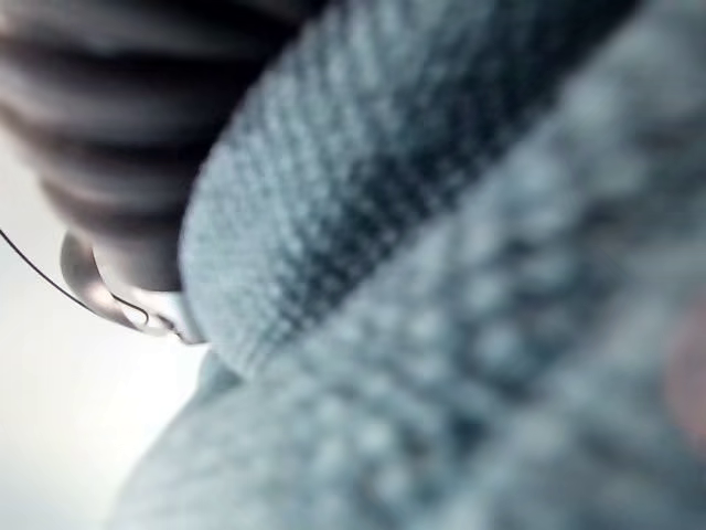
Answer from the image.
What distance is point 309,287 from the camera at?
6.1 cm

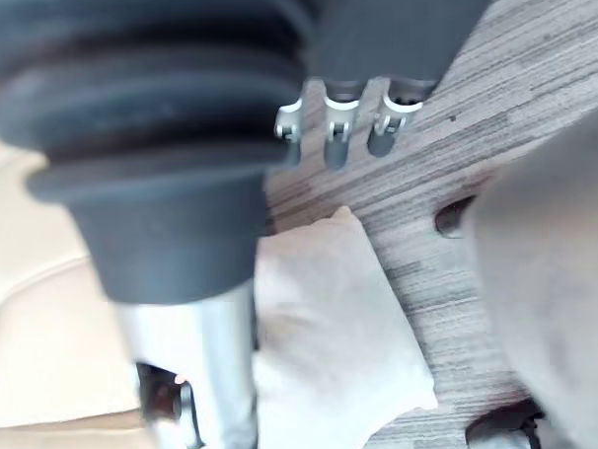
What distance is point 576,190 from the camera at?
14.9 cm

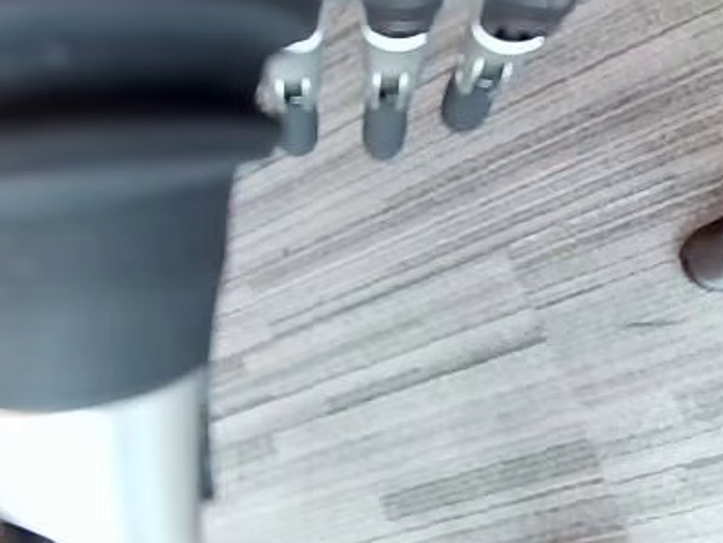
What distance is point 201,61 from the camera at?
5.6 cm

